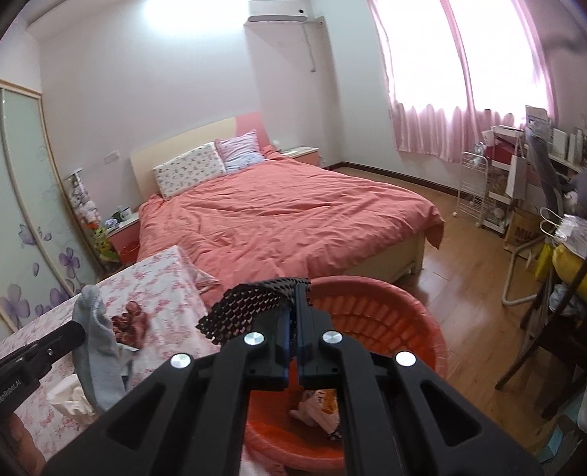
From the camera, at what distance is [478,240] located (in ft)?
4.500

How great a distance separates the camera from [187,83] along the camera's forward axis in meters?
1.939

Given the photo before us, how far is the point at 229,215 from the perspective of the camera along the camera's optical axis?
1.373 metres

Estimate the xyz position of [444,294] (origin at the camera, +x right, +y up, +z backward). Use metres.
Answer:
(0.851, -0.319, -1.100)

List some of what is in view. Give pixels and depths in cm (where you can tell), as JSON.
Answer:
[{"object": "red basket", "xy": [389, 315], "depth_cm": 33.4}, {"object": "pink bed", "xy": [278, 223], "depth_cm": 112.9}, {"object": "sock", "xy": [97, 345]}, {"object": "white crumpled tissue", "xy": [69, 401]}]

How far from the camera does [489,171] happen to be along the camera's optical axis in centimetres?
128.1

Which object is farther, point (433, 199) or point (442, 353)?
point (433, 199)

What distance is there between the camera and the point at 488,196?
4.565 feet

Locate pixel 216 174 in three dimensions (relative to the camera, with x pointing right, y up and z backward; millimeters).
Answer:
(-760, 621, -2168)

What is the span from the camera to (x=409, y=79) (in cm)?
176.9

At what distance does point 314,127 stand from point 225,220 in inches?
86.44

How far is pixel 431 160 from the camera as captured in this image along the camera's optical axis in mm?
2081

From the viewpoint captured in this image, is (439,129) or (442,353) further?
(439,129)

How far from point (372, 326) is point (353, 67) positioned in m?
3.049

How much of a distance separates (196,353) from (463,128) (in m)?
2.344

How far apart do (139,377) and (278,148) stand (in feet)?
8.876

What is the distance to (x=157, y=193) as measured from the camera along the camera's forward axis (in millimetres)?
2103

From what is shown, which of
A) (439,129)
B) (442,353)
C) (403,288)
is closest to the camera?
(442,353)
